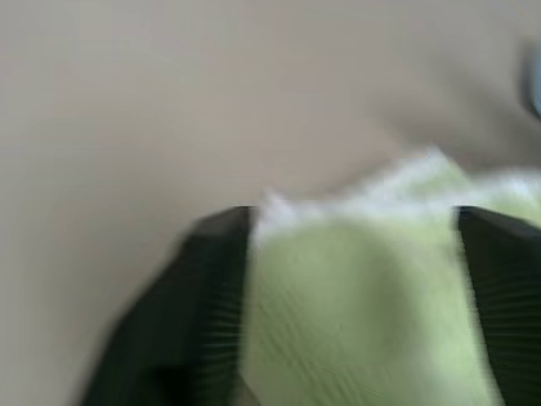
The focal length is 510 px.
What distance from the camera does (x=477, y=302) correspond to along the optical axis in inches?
3.66

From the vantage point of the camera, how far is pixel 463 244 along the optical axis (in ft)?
0.340

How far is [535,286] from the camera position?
0.235ft

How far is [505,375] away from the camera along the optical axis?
0.080 meters
